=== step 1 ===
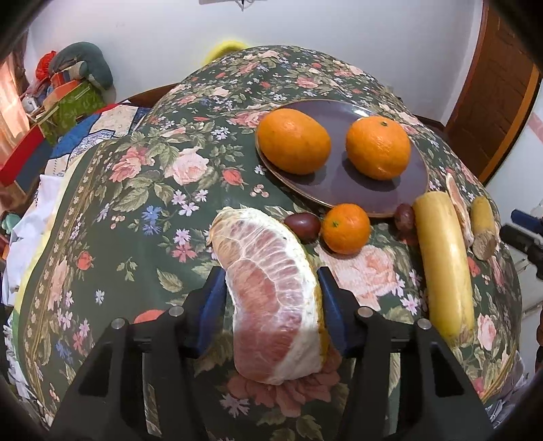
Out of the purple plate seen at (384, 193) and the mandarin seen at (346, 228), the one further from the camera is the purple plate.
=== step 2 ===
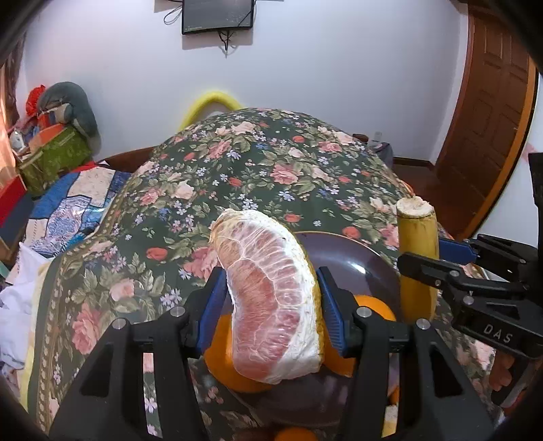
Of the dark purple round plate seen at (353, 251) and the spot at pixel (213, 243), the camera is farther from the dark purple round plate seen at (353, 251).
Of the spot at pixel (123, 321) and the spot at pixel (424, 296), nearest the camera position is the spot at pixel (123, 321).
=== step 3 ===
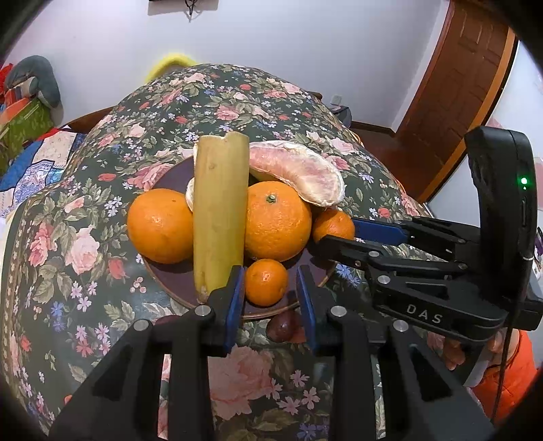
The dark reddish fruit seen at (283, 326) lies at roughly 5.0 inches from the camera.
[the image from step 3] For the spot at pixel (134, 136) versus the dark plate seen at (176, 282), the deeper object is the spot at pixel (134, 136).
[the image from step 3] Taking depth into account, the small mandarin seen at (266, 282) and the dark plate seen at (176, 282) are 2.8 inches apart.
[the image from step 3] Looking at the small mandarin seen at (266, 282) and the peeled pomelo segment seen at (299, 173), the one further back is the peeled pomelo segment.
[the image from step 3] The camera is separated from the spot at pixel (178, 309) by 5.5 inches.
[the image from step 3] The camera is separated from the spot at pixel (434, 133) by 55.7 inches.
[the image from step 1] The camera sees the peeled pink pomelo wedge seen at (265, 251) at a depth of 4.4 inches.
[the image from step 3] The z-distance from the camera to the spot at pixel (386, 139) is 75.4 inches.
